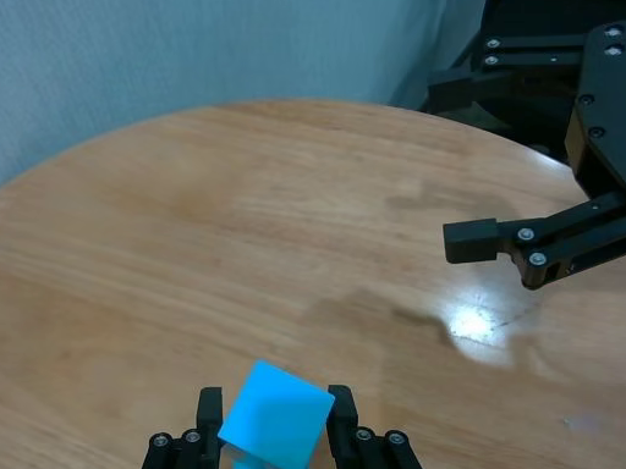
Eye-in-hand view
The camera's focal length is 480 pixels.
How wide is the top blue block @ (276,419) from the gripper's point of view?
My estimate is 2.7 centimetres.
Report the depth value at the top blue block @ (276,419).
The top blue block @ (276,419) sits about 14.7 centimetres away.
